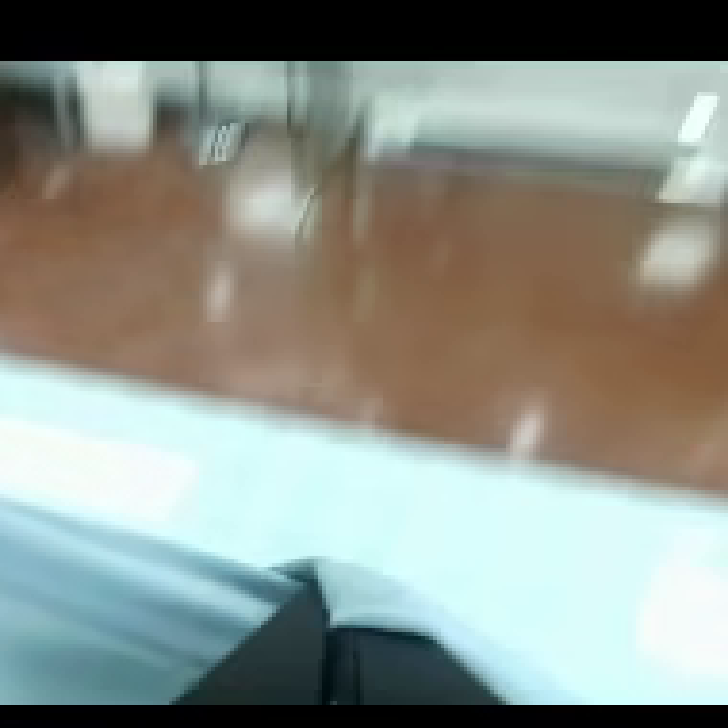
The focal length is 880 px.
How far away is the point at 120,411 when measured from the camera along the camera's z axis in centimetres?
91.8

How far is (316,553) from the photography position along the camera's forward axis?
0.777 m

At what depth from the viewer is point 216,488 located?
83.5 centimetres

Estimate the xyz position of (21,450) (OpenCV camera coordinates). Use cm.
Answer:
(-35.0, 8.8, 87.9)

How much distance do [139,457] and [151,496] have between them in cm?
5.4

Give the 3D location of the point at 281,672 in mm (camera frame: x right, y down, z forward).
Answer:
(-13, 49, 137)

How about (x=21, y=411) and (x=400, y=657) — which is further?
(x=21, y=411)

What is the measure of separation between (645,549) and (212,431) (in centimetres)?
43.2

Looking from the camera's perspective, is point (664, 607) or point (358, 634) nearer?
point (358, 634)

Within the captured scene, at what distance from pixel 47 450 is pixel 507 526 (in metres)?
0.464

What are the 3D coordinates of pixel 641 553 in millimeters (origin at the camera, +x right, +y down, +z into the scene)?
(248, 170, 785)

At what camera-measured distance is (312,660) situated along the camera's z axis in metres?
0.144

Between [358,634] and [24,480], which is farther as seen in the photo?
[24,480]

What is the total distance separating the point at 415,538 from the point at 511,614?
11.1 centimetres

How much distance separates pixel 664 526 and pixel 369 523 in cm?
27.1

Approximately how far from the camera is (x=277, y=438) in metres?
0.882

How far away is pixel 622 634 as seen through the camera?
0.717 metres

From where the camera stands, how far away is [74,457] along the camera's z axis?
2.856 ft

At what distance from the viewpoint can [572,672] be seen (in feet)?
2.266

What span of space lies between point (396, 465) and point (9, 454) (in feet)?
1.290

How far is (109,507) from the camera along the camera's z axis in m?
0.823
